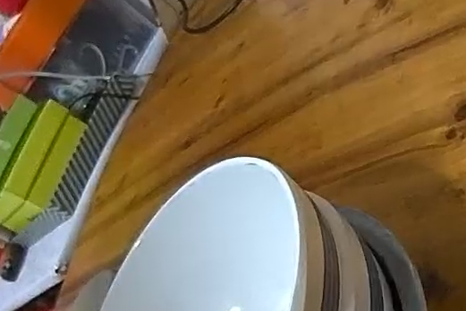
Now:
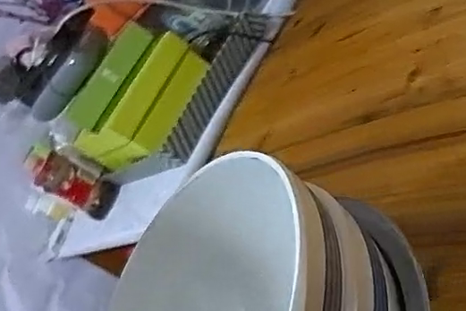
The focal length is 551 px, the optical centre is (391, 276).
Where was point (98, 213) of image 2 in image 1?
[10, 275]
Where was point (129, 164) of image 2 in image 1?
[28, 224]
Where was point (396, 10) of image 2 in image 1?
[218, 51]
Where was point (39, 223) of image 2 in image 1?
out of view
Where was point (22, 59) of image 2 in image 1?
out of view
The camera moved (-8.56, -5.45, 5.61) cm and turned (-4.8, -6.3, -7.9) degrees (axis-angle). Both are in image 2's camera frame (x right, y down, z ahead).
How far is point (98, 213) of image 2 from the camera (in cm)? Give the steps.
Same point in image 1: (10, 275)
Lens distortion: too large to triangulate
Estimated depth ≈ 79.0 cm
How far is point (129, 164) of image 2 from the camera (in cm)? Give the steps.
Same point in image 1: (28, 224)
Lens distortion: too large to triangulate
Estimated depth ≈ 69.7 cm
